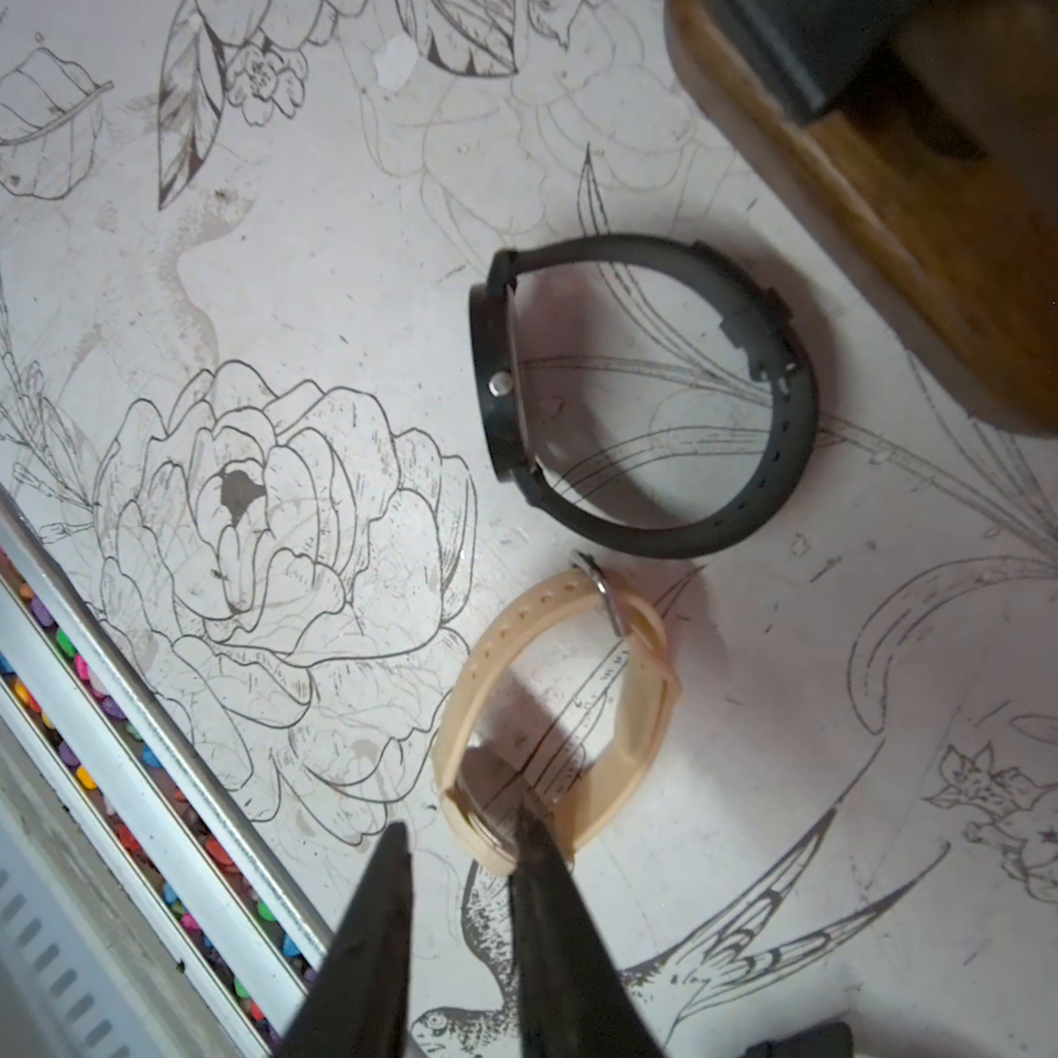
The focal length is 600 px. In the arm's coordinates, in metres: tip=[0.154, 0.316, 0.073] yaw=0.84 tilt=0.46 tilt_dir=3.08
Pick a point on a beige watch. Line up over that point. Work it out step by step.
Beige watch: pixel (644, 680)
Going straight down, the gripper lands at: (539, 694)
Error right in the picture ~ 0.026 m
Error up in the picture ~ 0.011 m
Picture right, in the arm's axes = (cos(yaw), sin(yaw)) = (cos(0.84), sin(0.84)) = (0.667, 0.745)
Picture up, in the arm's axes = (-sin(yaw), cos(yaw)) = (-0.745, 0.667)
Move = error right * picture right + error up * picture up = 0.026 * (0.667, 0.745) + 0.011 * (-0.745, 0.667) = (0.009, 0.027) m
Goal = tip + move = (0.154, 0.316) + (0.009, 0.027) = (0.163, 0.343) m
Length of the move = sqrt(0.009**2 + 0.027**2) = 0.028 m
Already lined up (within 0.02 m)? 0.028 >= 0.02, so no
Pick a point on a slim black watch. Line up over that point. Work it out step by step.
Slim black watch: pixel (502, 396)
Going straight down, the gripper lands at: (539, 694)
Error right in the picture ~ -0.001 m
Error up in the picture ~ 0.070 m
Picture right, in the arm's axes = (cos(yaw), sin(yaw)) = (cos(0.84), sin(0.84)) = (0.667, 0.745)
Picture up, in the arm's axes = (-sin(yaw), cos(yaw)) = (-0.745, 0.667)
Move = error right * picture right + error up * picture up = -0.001 * (0.667, 0.745) + 0.070 * (-0.745, 0.667) = (-0.053, 0.046) m
Goal = tip + move = (0.154, 0.316) + (-0.053, 0.046) = (0.101, 0.362) m
Length of the move = sqrt((-0.053)**2 + 0.046**2) = 0.070 m
Already lined up (within 0.02 m)? 0.070 >= 0.02, so no
